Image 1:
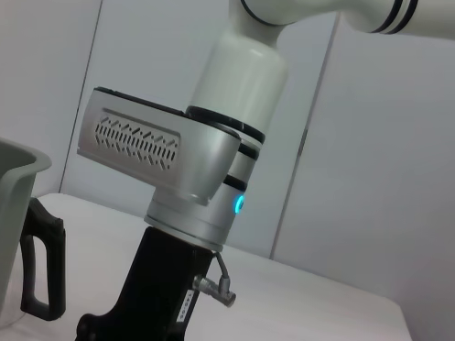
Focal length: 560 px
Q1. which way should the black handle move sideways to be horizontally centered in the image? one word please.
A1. right

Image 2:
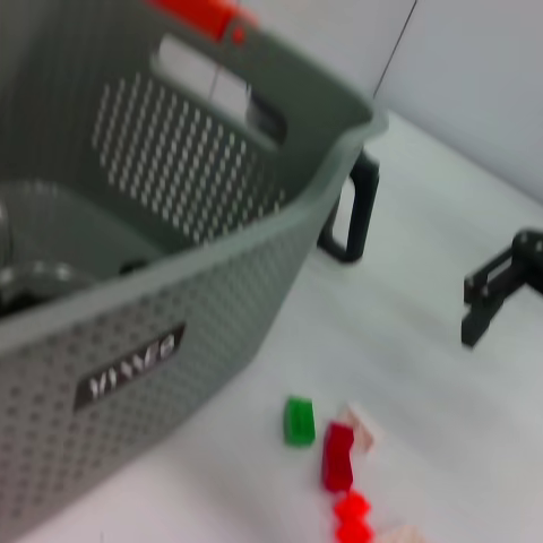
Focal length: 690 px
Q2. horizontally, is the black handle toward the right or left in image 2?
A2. right

